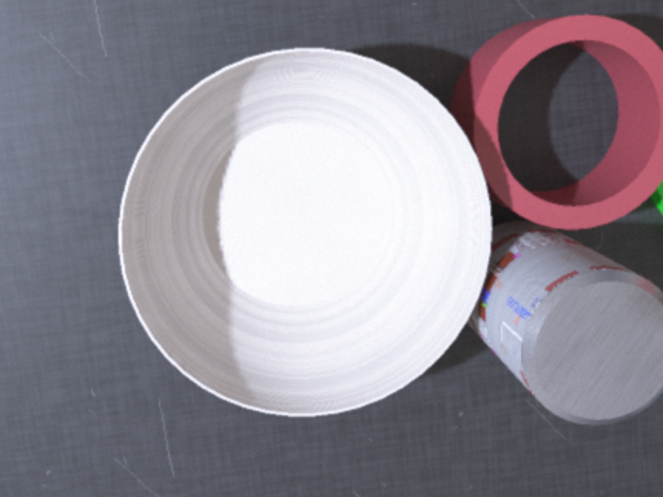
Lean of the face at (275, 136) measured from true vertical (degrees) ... 90
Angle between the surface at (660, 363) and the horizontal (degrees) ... 0
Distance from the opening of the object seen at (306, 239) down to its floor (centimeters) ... 6.3
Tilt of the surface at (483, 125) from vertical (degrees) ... 89
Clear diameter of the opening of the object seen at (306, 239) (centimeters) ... 16.4
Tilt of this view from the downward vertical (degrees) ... 13
